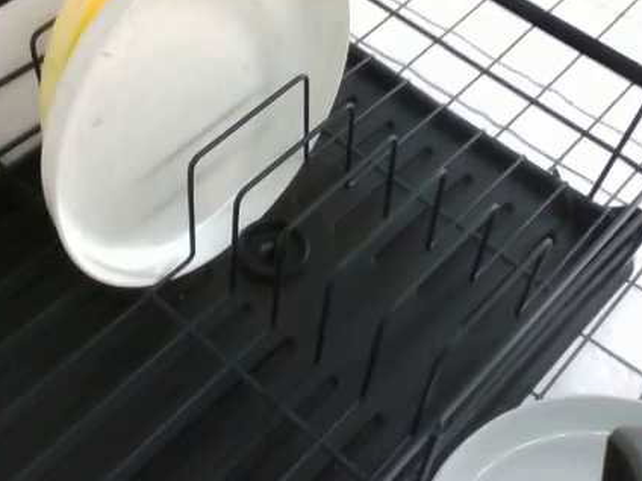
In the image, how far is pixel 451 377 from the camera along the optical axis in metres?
0.471

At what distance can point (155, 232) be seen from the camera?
18.49 inches

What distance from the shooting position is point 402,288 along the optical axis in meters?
0.509

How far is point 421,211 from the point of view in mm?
544

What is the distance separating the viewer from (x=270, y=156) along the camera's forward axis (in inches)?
19.91

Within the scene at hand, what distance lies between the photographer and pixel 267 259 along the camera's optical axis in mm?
514

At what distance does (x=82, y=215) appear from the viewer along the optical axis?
0.419m

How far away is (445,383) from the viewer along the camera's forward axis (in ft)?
1.538

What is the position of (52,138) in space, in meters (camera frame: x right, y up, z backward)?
(-0.108, 0.041, -0.372)

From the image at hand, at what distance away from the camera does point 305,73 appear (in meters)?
0.485

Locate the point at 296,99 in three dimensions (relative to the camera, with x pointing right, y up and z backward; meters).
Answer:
(-0.013, 0.076, -0.494)
